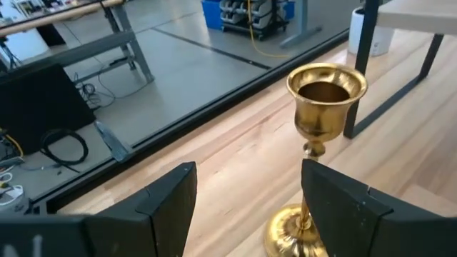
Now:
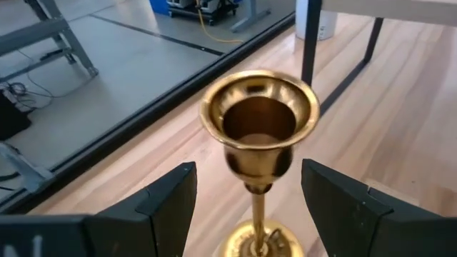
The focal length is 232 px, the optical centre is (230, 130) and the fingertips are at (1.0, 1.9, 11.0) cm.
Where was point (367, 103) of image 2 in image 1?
[419, 116]
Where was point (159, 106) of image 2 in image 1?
[213, 107]
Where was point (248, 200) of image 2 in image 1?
[294, 189]
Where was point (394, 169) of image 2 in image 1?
[443, 177]
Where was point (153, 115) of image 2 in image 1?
[209, 114]
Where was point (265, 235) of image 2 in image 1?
[309, 216]
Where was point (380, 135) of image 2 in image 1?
[431, 146]
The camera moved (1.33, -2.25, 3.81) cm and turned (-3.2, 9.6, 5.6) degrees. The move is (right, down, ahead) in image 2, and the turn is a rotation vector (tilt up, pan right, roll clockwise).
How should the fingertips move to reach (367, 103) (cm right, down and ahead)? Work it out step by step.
Match in image 1: (419, 116)
Lens distortion: small
Without the rotation = (419, 116) rotated by (3.2, -9.6, -5.6) degrees = (360, 90)
Shift in y = 90 - 103 = -13 px
Pixels from centre = 90 - 130 = -40 px
Depth = (focal length × move down - pixels from centre × move ahead) / shift = (232 × (-2.25) - (-40) × 3.81) / (-13) = (-522 - (-152.4)) / (-13) = -369.6 / (-13) = 28.4 cm
Right of the camera ≈ 16.9 cm
Down from the camera ≈ -3.4 cm
From the fingertips = (right, down, depth) - fingertips = (16.9, -3.4, 28.4) - (1.0, 1.9, 11.0) = (15.9, -5.3, 17.4) cm
If I closed now, would that point be between the fingertips? no
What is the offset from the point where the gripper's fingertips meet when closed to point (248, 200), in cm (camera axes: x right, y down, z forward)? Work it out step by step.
Match in image 1: (294, 189)
Lens distortion: small
Without the rotation = (294, 189) rotated by (3.2, -9.6, -5.6) degrees = (258, 169)
Shift in y = 169 - 200 = -31 px
Pixels from centre = 169 - 130 = 39 px
Depth = (focal length × move down - pixels from centre × move ahead) / shift = (232 × (-2.25) - 39 × 3.81) / (-31) = (-522 - 148.59) / (-31) = -670.59 / (-31) = 21.6 cm
Right of the camera = (x - centre x) × depth / focal length = (248 - 230) × 21.6 / 232 = 1.7 cm
Down from the camera = (y - centre y) × depth / focal length = (200 - 130) × 21.6 / 232 = 6.5 cm
From the fingertips = (right, down, depth) - fingertips = (1.7, 6.5, 21.6) - (1.0, 1.9, 11.0) = (0.7, 4.6, 10.6) cm
If I closed now, would that point be between the fingertips? no
